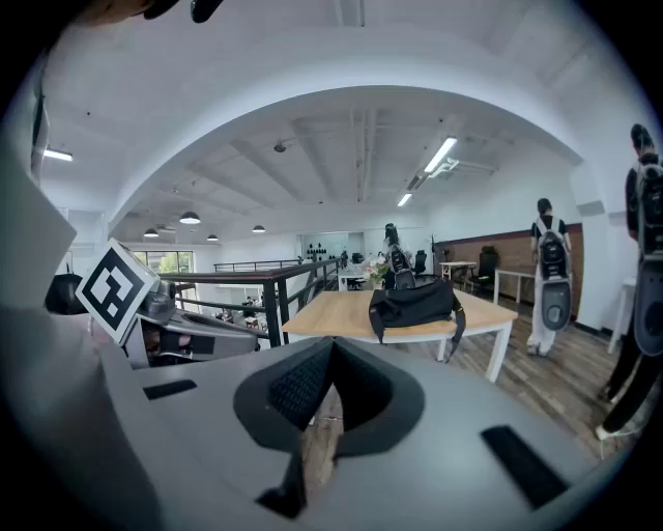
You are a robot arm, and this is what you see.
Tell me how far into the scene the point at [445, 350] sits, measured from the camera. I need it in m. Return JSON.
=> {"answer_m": 1.37}
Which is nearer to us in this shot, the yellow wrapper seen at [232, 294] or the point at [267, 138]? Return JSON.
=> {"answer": null}
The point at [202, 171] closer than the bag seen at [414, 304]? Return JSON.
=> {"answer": false}
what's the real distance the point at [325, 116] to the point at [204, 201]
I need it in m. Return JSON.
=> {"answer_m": 4.46}
